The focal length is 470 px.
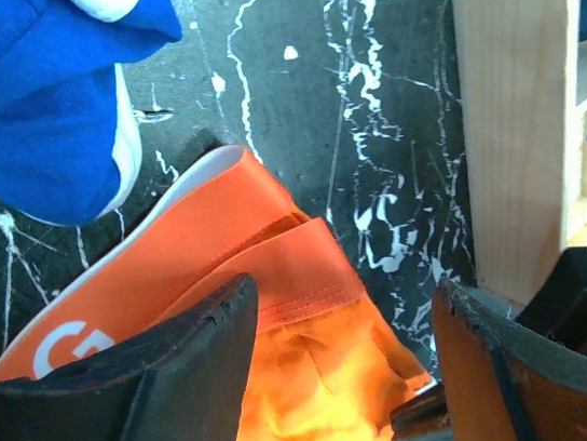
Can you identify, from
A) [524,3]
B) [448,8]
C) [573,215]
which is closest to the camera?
[524,3]

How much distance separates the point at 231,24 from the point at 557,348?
119mm

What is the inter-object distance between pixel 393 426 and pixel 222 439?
133mm

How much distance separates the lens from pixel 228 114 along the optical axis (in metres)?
0.146

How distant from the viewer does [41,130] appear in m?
0.099

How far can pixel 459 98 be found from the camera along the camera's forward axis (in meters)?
0.205

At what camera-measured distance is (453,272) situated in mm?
243

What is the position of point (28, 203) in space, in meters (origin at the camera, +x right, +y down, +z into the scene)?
(-0.057, -0.004, 0.109)

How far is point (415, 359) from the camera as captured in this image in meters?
0.223

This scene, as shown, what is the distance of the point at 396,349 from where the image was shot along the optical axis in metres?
0.210

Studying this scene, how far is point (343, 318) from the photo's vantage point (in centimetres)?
17.8

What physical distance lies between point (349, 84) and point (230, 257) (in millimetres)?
75

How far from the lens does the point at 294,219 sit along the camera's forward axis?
0.495ft

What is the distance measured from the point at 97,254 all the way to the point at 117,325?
0.021 m

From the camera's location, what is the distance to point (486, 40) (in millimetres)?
180

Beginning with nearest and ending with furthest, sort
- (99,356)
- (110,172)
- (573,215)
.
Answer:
(99,356), (110,172), (573,215)

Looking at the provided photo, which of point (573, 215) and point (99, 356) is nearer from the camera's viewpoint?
point (99, 356)

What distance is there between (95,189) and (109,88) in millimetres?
22

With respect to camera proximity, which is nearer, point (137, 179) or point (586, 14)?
point (137, 179)

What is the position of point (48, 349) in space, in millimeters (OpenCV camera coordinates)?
(-65, 34, 132)

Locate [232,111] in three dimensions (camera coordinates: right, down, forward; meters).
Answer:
(-0.018, -0.033, 0.147)

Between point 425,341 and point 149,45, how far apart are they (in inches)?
7.94

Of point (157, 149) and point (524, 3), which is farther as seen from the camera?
point (524, 3)
